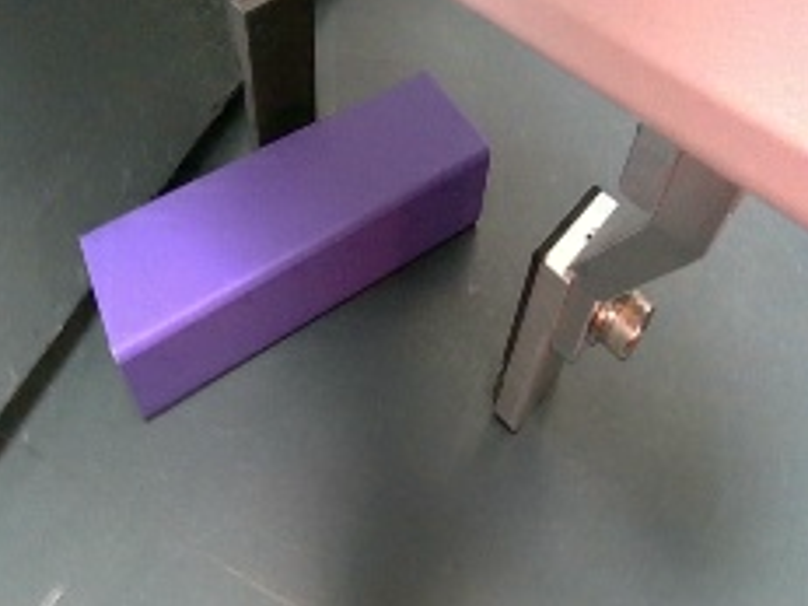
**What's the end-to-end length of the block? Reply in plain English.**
The estimated length of the block is 9.8 cm.

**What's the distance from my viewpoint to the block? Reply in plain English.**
The distance from the camera to the block is 12.3 cm.

